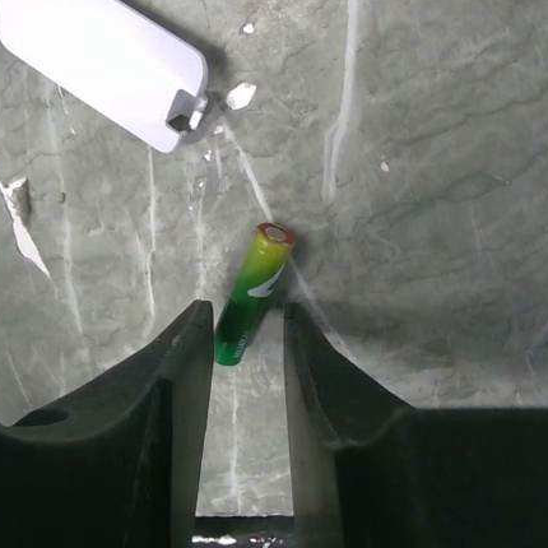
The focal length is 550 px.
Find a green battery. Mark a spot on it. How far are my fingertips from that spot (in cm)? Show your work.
Where the fingertips would meet: pixel (246, 309), depth: about 14.9 cm
Green battery: pixel (274, 238), depth: about 13.7 cm
Forward = object depth - fingertip depth = 13.7 - 14.9 = -1.2 cm
Right of the fingertips: about 0.8 cm
Down from the fingertips: about -1.9 cm
Total distance = sqrt(forward^2 + right^2 + down^2) = sqrt((-1.2)^2 + 0.8^2 + (-1.9)^2) = 2.4 cm
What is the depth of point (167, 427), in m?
0.077
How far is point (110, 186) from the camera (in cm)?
15.5
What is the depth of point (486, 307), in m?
0.134
